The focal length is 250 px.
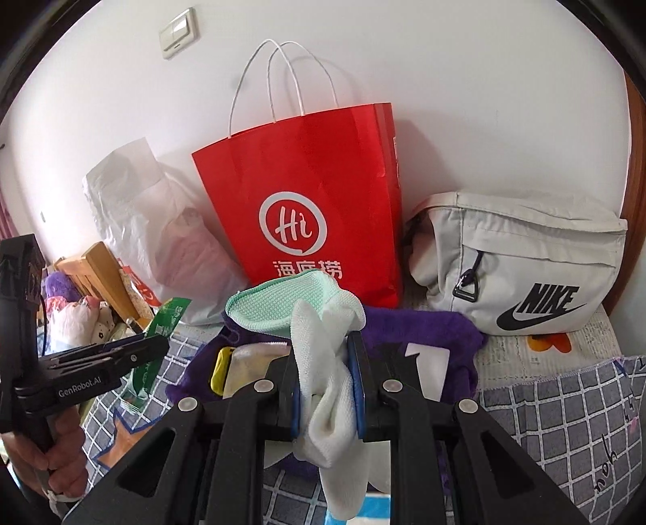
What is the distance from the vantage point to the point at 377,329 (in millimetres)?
313

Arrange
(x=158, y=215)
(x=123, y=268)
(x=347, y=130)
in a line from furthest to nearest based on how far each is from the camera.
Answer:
1. (x=123, y=268)
2. (x=158, y=215)
3. (x=347, y=130)

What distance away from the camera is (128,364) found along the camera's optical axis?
0.126 metres

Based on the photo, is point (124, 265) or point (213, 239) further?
point (213, 239)

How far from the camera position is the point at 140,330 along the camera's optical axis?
0.594 m

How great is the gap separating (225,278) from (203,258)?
0.166 ft

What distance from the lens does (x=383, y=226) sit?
0.253 meters

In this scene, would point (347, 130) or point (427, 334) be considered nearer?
point (347, 130)

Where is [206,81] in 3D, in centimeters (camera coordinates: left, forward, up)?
(19.8, 28.0, 31.6)

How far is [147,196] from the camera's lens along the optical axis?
0.252 metres

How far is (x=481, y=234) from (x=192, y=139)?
18.58 inches

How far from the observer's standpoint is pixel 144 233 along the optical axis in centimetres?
26.3

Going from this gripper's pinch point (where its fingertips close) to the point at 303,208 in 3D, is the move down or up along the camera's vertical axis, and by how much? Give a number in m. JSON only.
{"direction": "up", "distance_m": 0.107}

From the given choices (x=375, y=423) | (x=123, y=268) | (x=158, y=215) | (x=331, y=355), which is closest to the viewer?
(x=375, y=423)

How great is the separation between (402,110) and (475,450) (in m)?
0.350

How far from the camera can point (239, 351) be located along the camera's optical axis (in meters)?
0.284

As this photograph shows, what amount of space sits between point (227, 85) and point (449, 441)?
459 millimetres

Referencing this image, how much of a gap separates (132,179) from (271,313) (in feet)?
0.916

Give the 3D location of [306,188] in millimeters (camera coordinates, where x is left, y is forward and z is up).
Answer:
(22, 245, 88)

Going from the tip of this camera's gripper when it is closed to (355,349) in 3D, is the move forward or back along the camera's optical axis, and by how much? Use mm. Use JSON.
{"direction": "back", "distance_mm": 29}

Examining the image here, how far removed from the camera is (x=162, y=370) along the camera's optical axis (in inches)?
13.10

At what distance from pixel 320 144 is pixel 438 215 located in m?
0.147

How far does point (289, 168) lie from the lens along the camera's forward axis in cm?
23.6

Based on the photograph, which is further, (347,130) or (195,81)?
(195,81)

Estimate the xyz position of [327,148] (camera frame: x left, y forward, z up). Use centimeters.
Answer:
(0.1, 21.4, 11.9)

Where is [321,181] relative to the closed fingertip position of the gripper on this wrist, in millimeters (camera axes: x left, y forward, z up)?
(8, 107, 130)

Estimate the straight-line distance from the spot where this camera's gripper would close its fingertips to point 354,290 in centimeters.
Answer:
19.3
